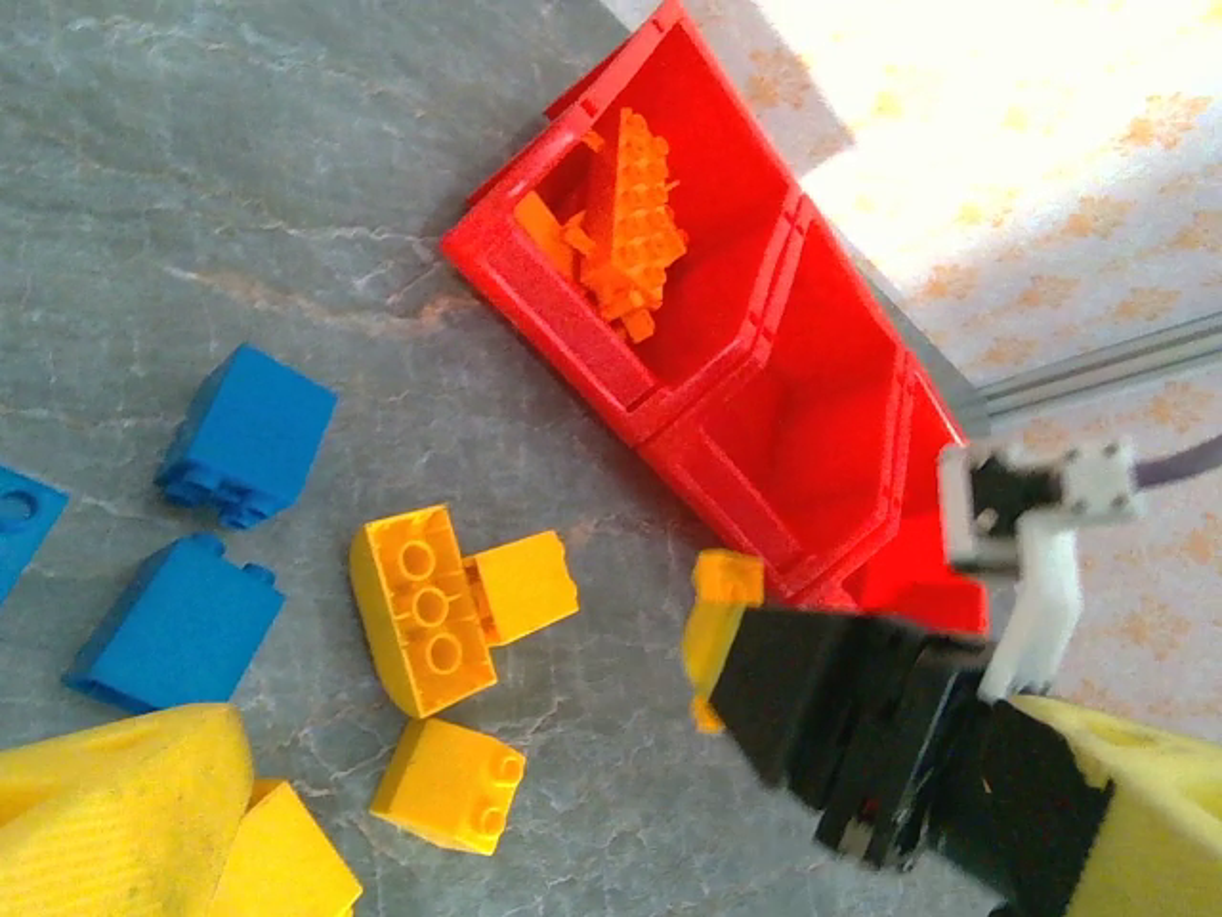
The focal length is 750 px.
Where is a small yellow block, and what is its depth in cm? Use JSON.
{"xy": [447, 788], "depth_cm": 23.4}
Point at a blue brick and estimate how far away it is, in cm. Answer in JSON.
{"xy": [239, 457], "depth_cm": 20.7}
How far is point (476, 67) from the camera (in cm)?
36.6
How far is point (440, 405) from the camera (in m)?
0.30
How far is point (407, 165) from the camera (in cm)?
31.9
